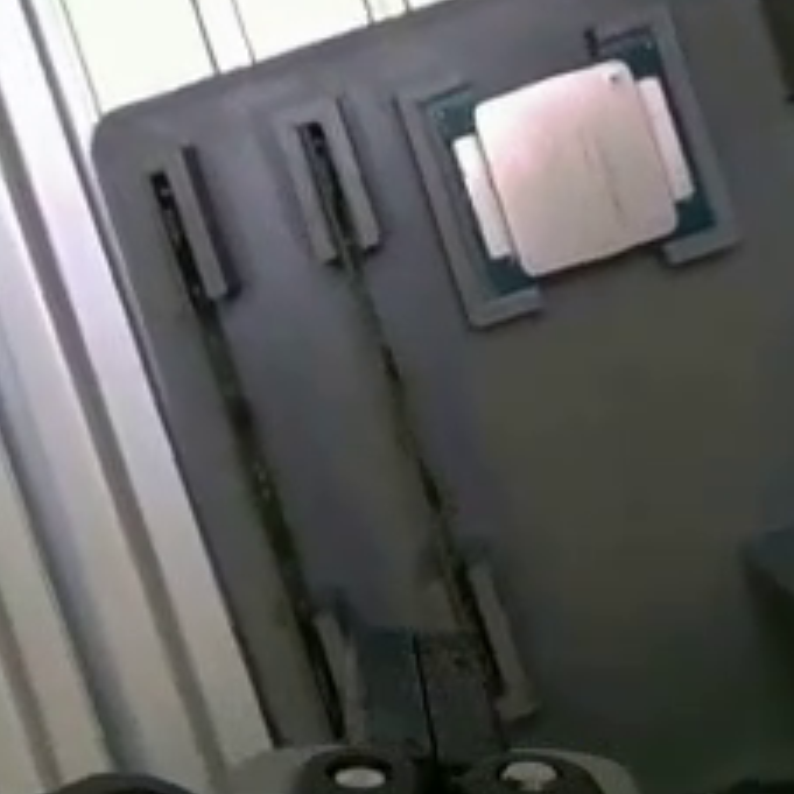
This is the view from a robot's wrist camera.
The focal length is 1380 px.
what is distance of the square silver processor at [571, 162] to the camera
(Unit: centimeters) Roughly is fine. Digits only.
31
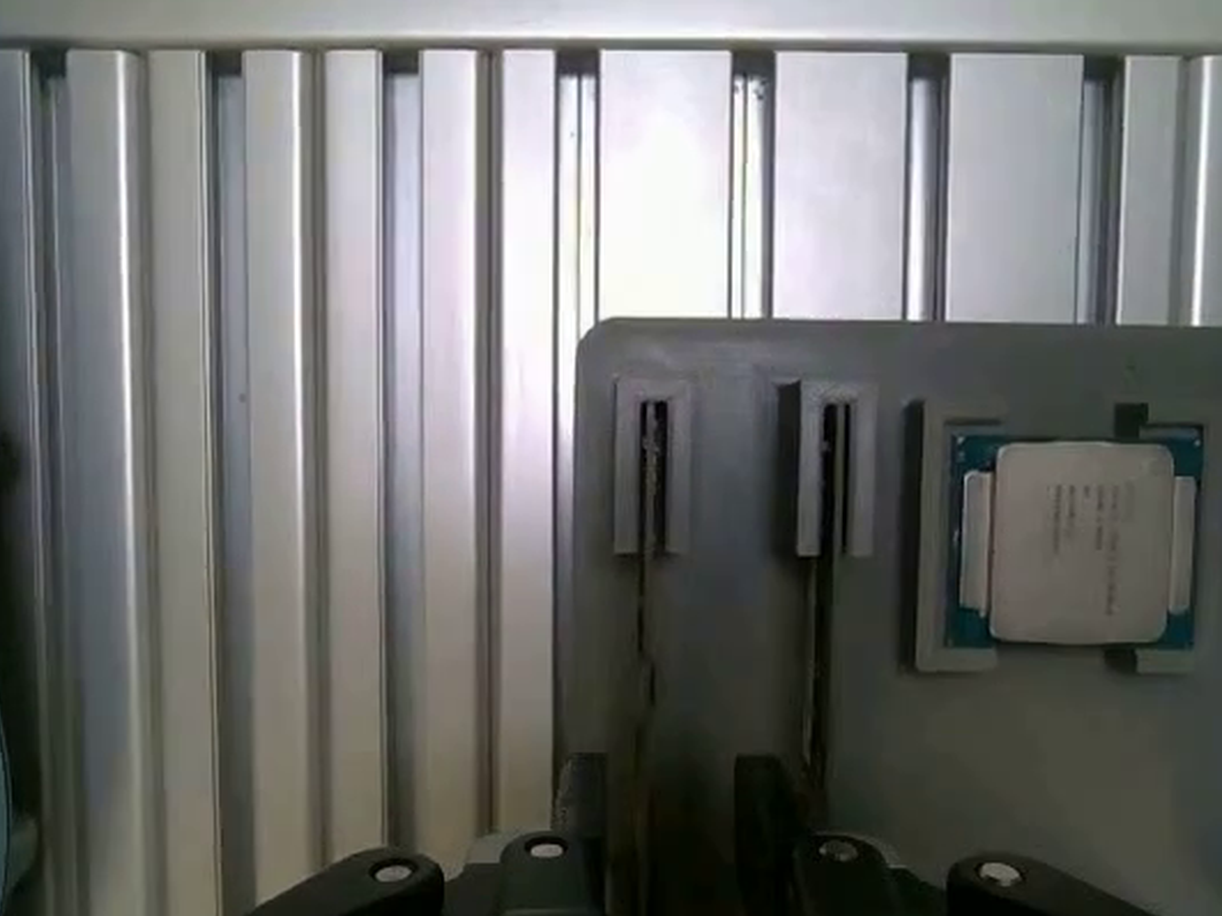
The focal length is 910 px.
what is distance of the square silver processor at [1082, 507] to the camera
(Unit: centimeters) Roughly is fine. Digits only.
19
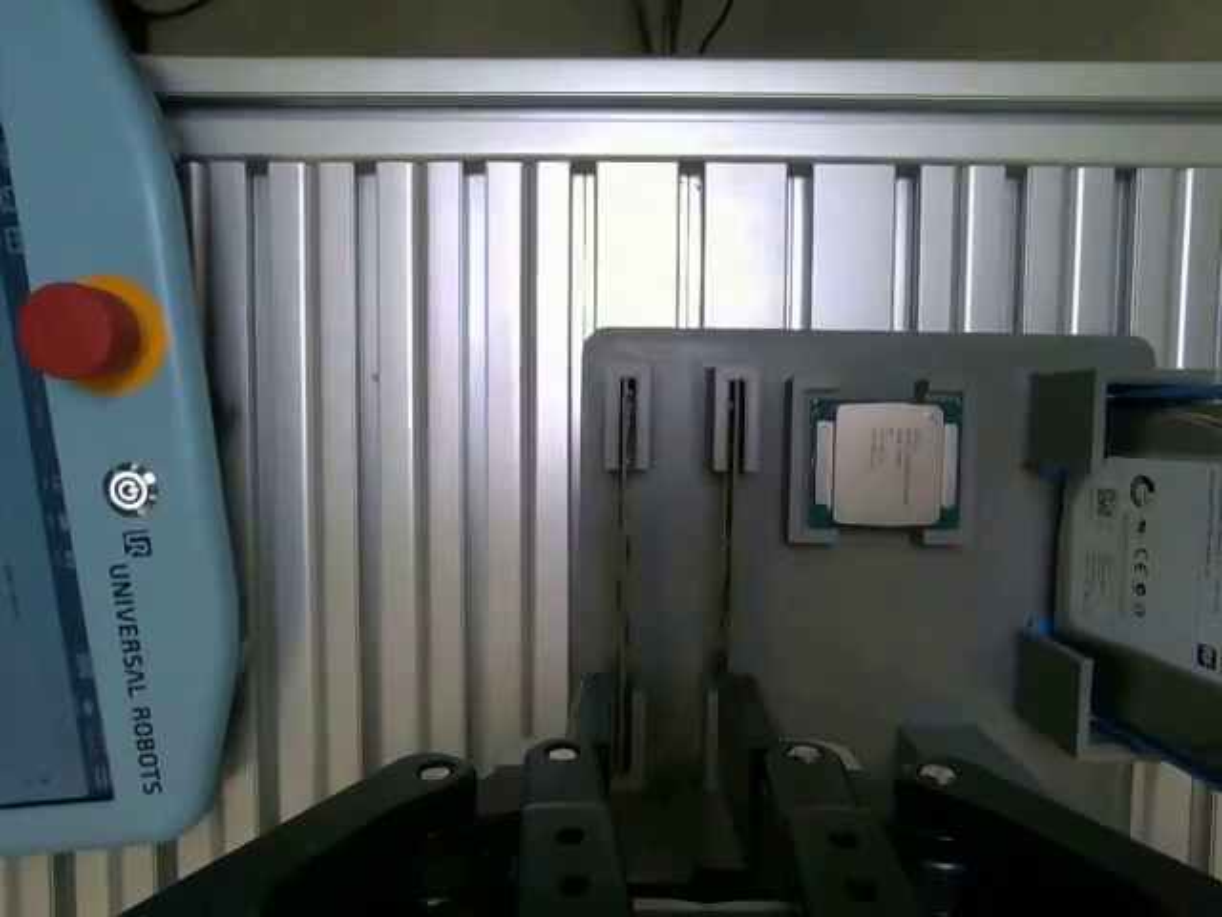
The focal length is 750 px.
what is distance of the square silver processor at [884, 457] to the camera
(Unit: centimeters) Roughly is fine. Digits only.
26
